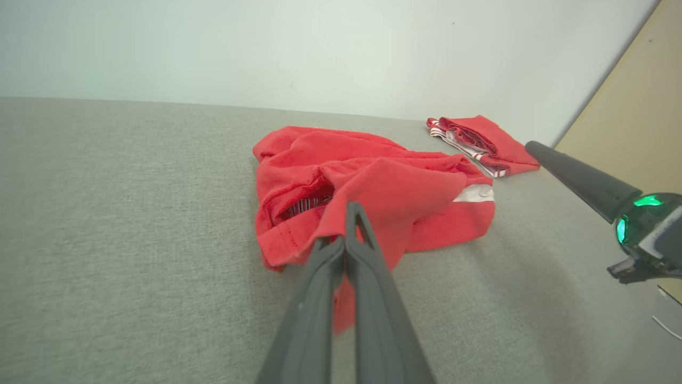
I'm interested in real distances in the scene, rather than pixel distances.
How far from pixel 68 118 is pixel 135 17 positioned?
0.870ft

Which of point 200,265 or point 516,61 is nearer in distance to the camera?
point 200,265

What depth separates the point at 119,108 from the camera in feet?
1.000

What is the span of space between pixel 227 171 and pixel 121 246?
0.109m

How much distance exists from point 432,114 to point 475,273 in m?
0.661

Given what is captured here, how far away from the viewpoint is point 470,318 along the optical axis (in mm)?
205

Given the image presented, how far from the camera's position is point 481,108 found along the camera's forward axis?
843mm

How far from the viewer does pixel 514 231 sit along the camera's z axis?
0.310 metres

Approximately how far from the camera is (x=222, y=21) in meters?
0.458

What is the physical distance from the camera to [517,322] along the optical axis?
21.5 centimetres

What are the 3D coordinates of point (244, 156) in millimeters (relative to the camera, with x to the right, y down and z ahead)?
(-105, -50, 276)

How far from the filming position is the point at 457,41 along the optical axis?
66.1cm

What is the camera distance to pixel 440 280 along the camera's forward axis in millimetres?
223

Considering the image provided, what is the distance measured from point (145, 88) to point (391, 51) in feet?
1.769

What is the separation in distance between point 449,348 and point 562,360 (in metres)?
0.107

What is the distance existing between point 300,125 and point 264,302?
0.916 ft

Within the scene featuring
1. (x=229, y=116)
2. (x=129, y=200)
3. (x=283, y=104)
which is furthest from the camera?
(x=283, y=104)

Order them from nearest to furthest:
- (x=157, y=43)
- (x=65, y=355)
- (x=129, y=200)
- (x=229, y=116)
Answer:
(x=65, y=355), (x=129, y=200), (x=229, y=116), (x=157, y=43)

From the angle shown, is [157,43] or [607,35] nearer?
[157,43]

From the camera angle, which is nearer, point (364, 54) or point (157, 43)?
point (157, 43)

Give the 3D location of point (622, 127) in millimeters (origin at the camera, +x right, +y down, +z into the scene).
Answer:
(1073, -288, 907)

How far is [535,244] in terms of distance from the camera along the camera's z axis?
304 millimetres

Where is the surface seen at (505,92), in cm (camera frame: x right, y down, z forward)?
(55.4, -37.2, 83.8)
